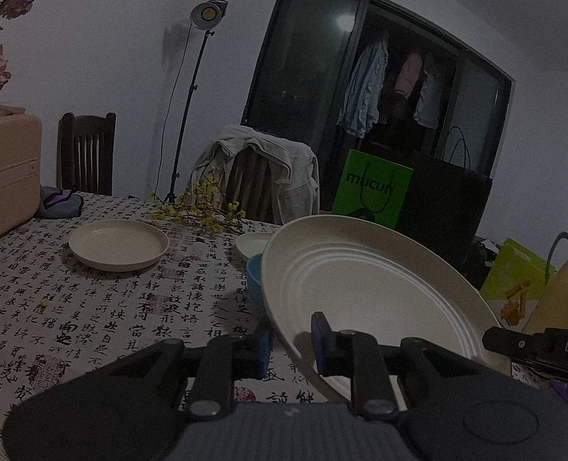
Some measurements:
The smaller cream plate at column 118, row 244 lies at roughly 0.527 m from the camera.
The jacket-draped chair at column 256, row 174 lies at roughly 1.463 m from the camera.
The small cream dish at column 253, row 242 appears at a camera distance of 0.688 m.
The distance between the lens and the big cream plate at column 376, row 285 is 0.226 m.
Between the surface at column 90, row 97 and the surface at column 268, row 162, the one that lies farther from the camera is the surface at column 268, row 162.
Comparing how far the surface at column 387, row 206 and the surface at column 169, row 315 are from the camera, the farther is the surface at column 387, row 206.
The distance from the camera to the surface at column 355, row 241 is 0.253 m.
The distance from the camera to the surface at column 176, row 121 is 1.751 m.
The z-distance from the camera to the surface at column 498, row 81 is 2.140 m.
